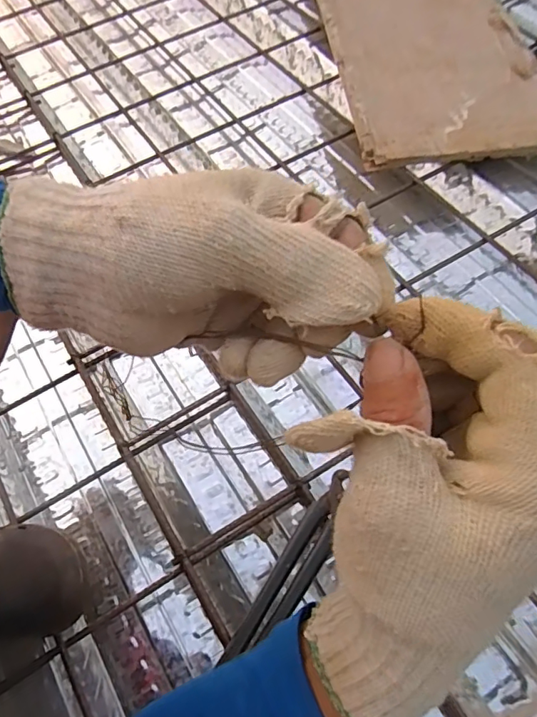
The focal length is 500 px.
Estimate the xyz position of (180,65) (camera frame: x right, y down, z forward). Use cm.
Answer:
(-19.3, -62.5, 105.6)

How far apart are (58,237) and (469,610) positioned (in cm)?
20.2

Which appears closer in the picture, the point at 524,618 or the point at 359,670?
the point at 359,670

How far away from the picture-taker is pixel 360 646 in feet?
0.65

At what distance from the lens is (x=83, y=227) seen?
0.621 ft

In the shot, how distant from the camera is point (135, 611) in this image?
569 millimetres

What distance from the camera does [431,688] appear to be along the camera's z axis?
0.633ft

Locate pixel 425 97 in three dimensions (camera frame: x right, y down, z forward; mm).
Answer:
(256, -436, 874)

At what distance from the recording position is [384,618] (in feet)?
0.60

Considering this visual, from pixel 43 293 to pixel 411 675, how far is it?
0.679 feet

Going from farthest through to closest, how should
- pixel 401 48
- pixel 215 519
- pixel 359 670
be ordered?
pixel 401 48, pixel 215 519, pixel 359 670

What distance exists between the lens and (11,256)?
0.20 m

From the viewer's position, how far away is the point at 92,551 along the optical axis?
23.48 inches

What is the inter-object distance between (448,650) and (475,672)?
0.48m

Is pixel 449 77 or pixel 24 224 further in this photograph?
pixel 449 77

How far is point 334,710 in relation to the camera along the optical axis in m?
0.20

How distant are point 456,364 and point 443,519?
0.182ft

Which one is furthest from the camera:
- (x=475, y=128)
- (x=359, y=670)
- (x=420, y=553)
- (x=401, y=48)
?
(x=401, y=48)

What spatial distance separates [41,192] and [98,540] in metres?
0.52

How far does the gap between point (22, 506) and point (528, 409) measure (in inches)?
24.18

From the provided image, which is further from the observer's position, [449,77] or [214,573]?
[449,77]

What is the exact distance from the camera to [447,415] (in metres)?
0.23

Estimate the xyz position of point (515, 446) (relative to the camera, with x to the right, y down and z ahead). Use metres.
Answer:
(0.080, 0.029, 0.174)
